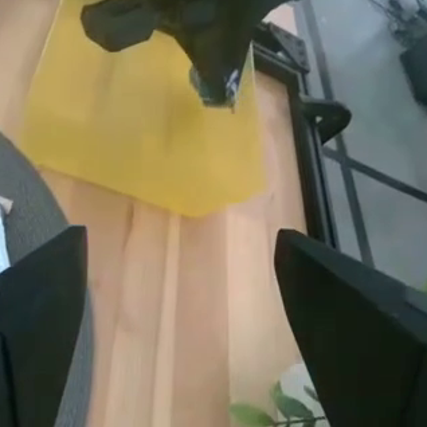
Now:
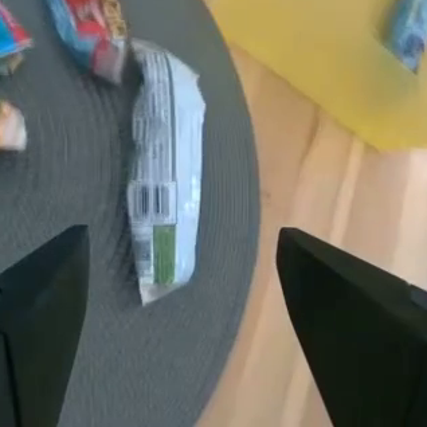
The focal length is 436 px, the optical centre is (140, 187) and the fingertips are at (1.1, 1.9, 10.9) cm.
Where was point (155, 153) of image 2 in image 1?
out of view
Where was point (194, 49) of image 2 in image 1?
[3, 179]
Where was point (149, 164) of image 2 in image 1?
out of view
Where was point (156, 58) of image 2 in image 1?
out of view
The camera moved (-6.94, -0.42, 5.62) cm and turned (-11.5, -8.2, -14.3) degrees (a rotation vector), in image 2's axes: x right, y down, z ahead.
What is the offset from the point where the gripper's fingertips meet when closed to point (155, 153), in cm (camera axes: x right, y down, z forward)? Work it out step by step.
In image 1: out of view, so can't triangulate
Depth ~ 19.9 cm
Right of the camera = (x - centre x) * depth / focal length = (155 - 140) * 19.9 / 436 = 0.7 cm
Down from the camera = (y - centre y) * depth / focal length = (153 - 187) * 19.9 / 436 = -1.6 cm
Offset = (right, down, depth) - fingertips = (0.7, -1.6, 19.9) - (1.1, 1.9, 10.9) = (-0.4, -3.5, 9.0) cm
If I closed now, would that point be between the fingertips? no
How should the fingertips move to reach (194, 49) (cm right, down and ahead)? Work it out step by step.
In image 1: (3, 179)
Lens distortion: small
Corrected for the turn = (3, 179) rotated by (11.5, 8.2, 14.3) degrees = (83, 66)
Parallax in x = 83 - 194 = -111 px
Pixels from centre = 83 - 140 = -57 px
Depth = (focal length * move right - pixels from centre * move ahead) / parallax = (436 * (-6.94) - (-57) * 5.62) / (-111) = (-3025.84 - (-320.34)) / (-111) = -2705.5 / (-111) = 24.4 cm
Right of the camera = (x - centre x) * depth / focal length = (194 - 140) * 24.4 / 436 = 3.0 cm
Down from the camera = (y - centre y) * depth / focal length = (49 - 187) * 24.4 / 436 = -7.7 cm
Offset = (right, down, depth) - fingertips = (3.0, -7.7, 24.4) - (1.1, 1.9, 10.9) = (1.9, -9.6, 13.5) cm
If I closed now, would that point be between the fingertips? no
